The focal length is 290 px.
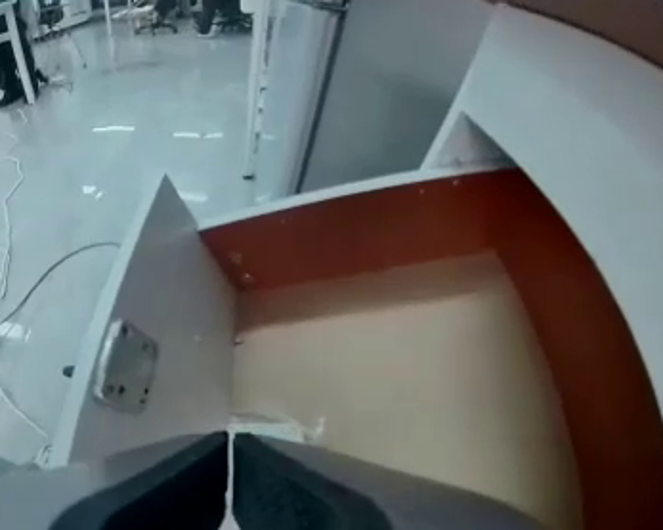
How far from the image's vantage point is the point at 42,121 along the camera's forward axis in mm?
1156

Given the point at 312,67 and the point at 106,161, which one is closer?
the point at 312,67

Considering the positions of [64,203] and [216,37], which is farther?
[216,37]

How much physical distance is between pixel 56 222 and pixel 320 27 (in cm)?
110.4

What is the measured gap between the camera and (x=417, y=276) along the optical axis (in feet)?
0.94

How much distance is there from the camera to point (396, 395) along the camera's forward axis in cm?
22.6

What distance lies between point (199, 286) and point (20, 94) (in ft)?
9.09

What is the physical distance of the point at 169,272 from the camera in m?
0.17

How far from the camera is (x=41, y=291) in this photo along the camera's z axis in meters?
0.59

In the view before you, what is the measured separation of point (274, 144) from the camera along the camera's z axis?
2.227ft

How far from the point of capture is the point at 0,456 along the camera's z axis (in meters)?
0.30

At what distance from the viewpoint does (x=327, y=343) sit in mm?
257

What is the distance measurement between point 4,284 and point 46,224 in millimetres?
300

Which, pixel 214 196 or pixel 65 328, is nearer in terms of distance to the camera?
pixel 65 328

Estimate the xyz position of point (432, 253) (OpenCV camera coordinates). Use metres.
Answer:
(0.097, -0.011, 0.288)

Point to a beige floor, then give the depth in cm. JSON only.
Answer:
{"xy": [442, 366], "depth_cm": 23.6}

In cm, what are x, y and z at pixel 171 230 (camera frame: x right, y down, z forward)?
(-11.3, -2.7, 18.4)

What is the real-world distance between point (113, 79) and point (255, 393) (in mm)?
2835
